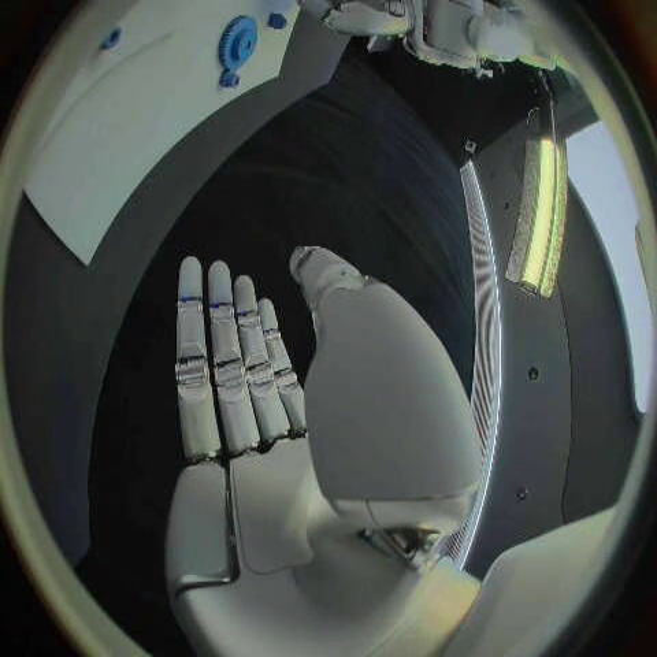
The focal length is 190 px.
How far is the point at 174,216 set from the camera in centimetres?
22.1

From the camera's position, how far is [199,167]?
0.214m

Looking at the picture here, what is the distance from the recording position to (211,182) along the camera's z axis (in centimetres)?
26.7

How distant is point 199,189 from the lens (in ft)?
0.825

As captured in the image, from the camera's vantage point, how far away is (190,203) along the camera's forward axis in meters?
0.244

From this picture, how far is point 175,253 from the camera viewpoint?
0.763 ft
